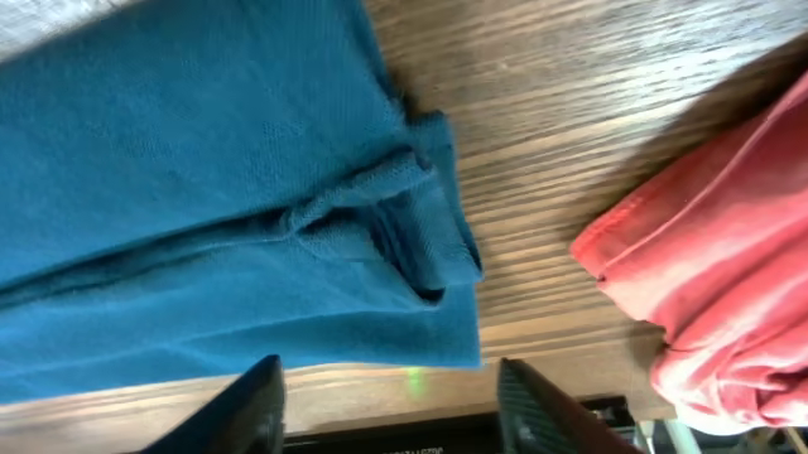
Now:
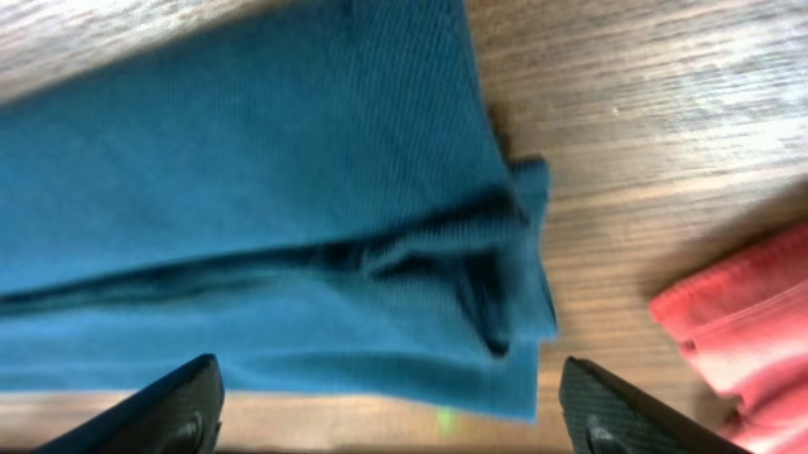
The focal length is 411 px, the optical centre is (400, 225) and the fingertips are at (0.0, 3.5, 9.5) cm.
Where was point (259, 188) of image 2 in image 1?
[185, 161]
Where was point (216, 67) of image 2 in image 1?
[125, 45]
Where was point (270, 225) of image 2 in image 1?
[202, 198]
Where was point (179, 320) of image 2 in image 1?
[134, 306]
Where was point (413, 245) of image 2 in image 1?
[331, 200]
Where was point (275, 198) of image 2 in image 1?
[202, 170]
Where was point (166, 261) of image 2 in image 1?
[112, 245]
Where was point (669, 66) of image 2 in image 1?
[544, 22]
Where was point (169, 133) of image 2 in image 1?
[91, 113]
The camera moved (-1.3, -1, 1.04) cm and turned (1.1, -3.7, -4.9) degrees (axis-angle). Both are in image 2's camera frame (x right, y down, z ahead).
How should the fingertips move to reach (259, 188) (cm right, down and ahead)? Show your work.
Match in image 1: (185, 161)
Lens distortion: small
With the camera's turn undone = (185, 161) rotated by (-1.1, 3.7, 4.9) degrees = (224, 154)
Shift in x = 224 - 259 = -35 px
Pixels from centre = 224 - 400 = -176 px
Depth = (focal length × move right - pixels from centre × move ahead) / shift = (411 × (-1.3) - (-176) × 1.04) / (-35) = (-534.3 - (-183.04)) / (-35) = -351.26 / (-35) = 10.0 cm
Right of the camera = (x - centre x) × depth / focal length = (259 - 400) × 10.0 / 411 = -3.4 cm
Down from the camera = (y - centre y) × depth / focal length = (188 - 225) × 10.0 / 411 = -0.9 cm
Offset = (right, down, depth) - fingertips = (-3.4, -0.9, 10.0) - (0.0, 3.5, 9.5) = (-3.4, -4.4, 0.5) cm
Would the fingertips close on that exact spot? no
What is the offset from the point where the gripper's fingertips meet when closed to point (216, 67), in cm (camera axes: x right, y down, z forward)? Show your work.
Match in image 1: (125, 45)
Lens distortion: small
With the camera's turn undone = (125, 45) rotated by (-1.1, 3.7, 4.9) degrees = (179, 40)
Shift in x = 179 - 216 = -37 px
Pixels from centre = 179 - 400 = -221 px
Depth = (focal length × move right - pixels from centre × move ahead) / shift = (411 × (-1.3) - (-221) × 1.04) / (-37) = (-534.3 - (-229.84)) / (-37) = -304.46 / (-37) = 8.2 cm
Right of the camera = (x - centre x) × depth / focal length = (216 - 400) × 8.2 / 411 = -3.7 cm
Down from the camera = (y - centre y) × depth / focal length = (67 - 225) × 8.2 / 411 = -3.2 cm
Offset = (right, down, depth) - fingertips = (-3.7, -3.2, 8.2) - (0.0, 3.5, 9.5) = (-3.7, -6.7, -1.3) cm
Would the fingertips close on that exact spot? no
